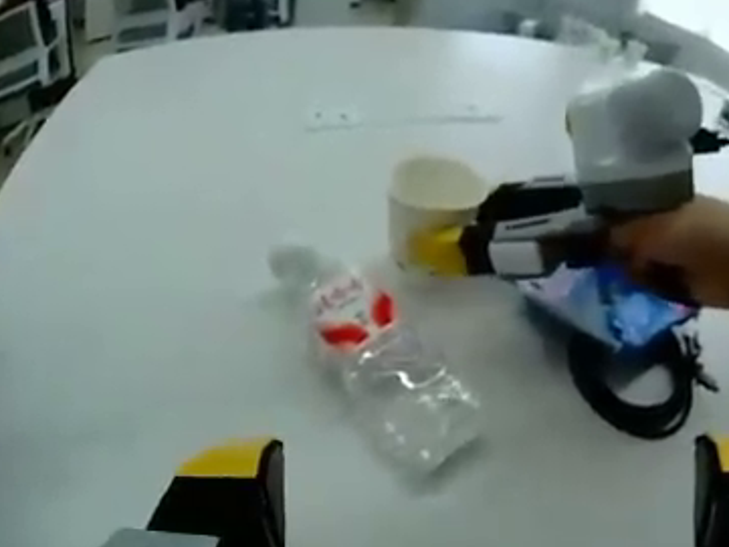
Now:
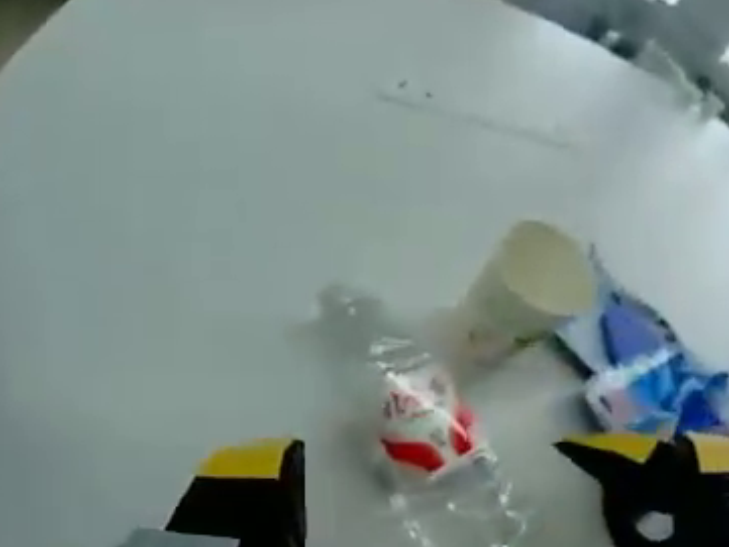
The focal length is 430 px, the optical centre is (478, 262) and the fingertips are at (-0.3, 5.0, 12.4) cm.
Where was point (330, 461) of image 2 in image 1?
[297, 393]
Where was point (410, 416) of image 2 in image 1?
[339, 307]
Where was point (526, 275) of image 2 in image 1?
[416, 190]
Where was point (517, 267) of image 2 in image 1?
[408, 187]
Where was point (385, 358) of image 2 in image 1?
[318, 283]
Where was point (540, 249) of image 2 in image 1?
[428, 171]
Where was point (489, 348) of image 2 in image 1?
[419, 269]
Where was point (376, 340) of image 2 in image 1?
[315, 279]
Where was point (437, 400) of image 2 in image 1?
[359, 292]
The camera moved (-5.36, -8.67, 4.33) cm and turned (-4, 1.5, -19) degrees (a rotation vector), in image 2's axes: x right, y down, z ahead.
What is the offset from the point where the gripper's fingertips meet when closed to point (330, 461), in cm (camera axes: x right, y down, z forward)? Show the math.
Same point in image 1: (297, 393)
Lens distortion: too large to triangulate
Depth by eye ≈ 19.7 cm
Right of the camera ≈ -7.7 cm
Down from the camera ≈ 10.3 cm
Offset = (right, down, depth) − fingertips = (-7.7, 10.3, 19.7) − (-0.3, 5.0, 12.4) = (-7.4, 5.3, 7.3) cm
Would the fingertips close on that exact spot? no
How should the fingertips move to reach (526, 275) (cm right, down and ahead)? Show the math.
Same point in image 1: (416, 190)
Lens distortion: small
Corrected for the turn = (416, 190) rotated by (4, -1.5, 19) degrees = (436, 140)
Shift in y = 140 − 275 = -135 px
Pixels from centre = 140 − 262 = -122 px
Depth = (focal length × move down − pixels from centre × move ahead) ÷ shift = (430 × (-8.67) − (-122) × 4.33) ÷ (-135) = (-3728.1 − (-528.26)) ÷ (-135) = -3199.84 ÷ (-135) = 23.7 cm
Right of the camera = (x − centre x) × depth ÷ focal length = (526 − 478) × 23.7 ÷ 430 = 2.6 cm
Down from the camera = (y − centre y) × depth ÷ focal length = (275 − 262) × 23.7 ÷ 430 = 0.7 cm
Offset = (right, down, depth) − fingertips = (2.6, 0.7, 23.7) − (-0.3, 5.0, 12.4) = (2.9, -4.3, 11.3) cm
Would the fingertips close on that exact spot? no
